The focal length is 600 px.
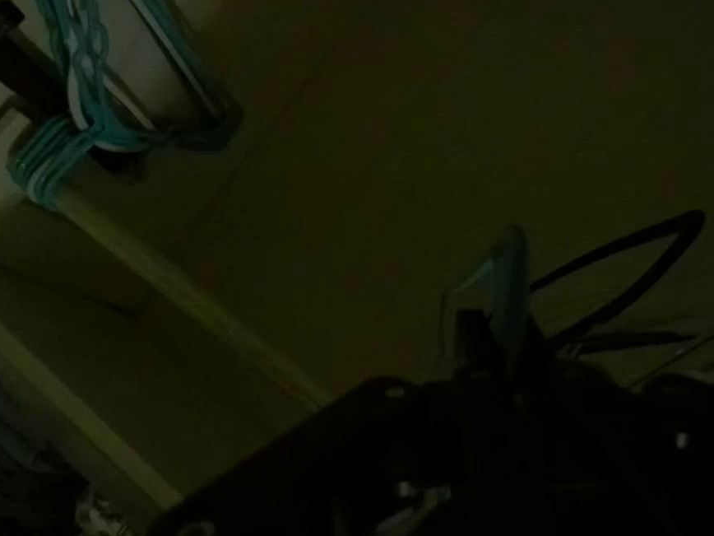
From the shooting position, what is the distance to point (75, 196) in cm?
62.3

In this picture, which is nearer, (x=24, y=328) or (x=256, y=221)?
(x=24, y=328)

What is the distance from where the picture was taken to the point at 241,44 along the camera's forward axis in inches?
33.55

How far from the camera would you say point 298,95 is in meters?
1.032

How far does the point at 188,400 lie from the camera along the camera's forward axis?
749mm

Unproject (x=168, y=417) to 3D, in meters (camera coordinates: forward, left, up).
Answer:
(0.637, 0.195, -0.156)

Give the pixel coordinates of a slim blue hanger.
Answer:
(511, 277)

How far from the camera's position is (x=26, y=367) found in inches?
21.37

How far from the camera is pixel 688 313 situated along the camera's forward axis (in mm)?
815

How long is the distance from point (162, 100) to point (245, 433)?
42.2 cm

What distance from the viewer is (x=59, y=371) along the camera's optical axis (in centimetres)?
55.7

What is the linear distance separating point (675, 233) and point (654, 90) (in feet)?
0.740

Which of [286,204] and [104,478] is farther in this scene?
[286,204]

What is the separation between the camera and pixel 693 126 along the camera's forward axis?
0.871m

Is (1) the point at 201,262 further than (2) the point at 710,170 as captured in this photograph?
Yes

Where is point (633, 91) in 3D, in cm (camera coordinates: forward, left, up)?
(90.3, -42.3, 26.9)

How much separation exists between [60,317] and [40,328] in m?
0.082

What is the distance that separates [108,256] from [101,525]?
0.385 metres
